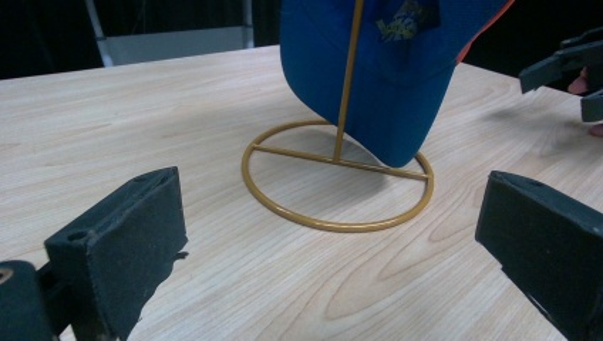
Tell me the distance from the viewpoint to the surface at [433, 165]. Answer: approx. 27.5 centimeters
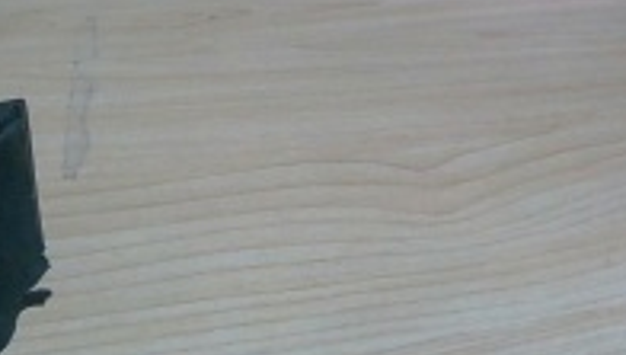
Tell me the distance from the viewpoint to the surface at [336, 318]. Answer: approx. 18.8 centimeters
